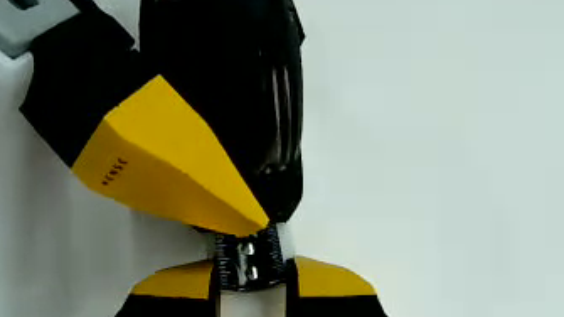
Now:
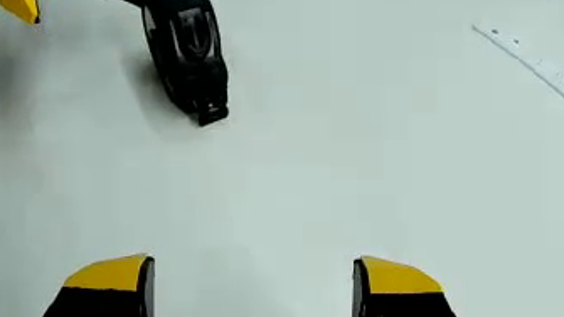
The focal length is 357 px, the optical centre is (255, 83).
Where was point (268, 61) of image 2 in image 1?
[389, 133]
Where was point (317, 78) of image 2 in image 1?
[461, 196]
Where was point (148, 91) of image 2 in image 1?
hidden
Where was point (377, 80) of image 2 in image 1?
[545, 217]
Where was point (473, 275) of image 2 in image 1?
out of view
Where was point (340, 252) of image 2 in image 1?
out of view
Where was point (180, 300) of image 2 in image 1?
out of view
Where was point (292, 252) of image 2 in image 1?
out of view
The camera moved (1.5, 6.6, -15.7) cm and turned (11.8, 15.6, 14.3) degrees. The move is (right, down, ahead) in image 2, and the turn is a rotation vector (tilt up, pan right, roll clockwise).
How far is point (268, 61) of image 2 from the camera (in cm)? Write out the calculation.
Match in image 1: (389, 133)
Lens distortion: too large to triangulate
Depth ~ 32.3 cm
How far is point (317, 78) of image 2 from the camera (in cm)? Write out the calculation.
Match in image 1: (461, 196)
Lens distortion: too large to triangulate
Depth ~ 30.7 cm
